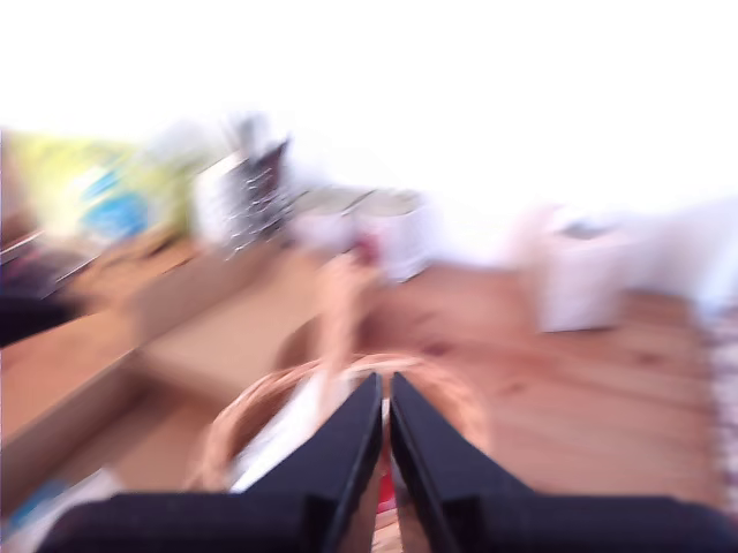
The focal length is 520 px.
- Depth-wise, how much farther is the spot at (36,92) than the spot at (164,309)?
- 347 millimeters
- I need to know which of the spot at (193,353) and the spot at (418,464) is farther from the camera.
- the spot at (193,353)
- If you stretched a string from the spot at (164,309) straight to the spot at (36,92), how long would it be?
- 641 millimeters
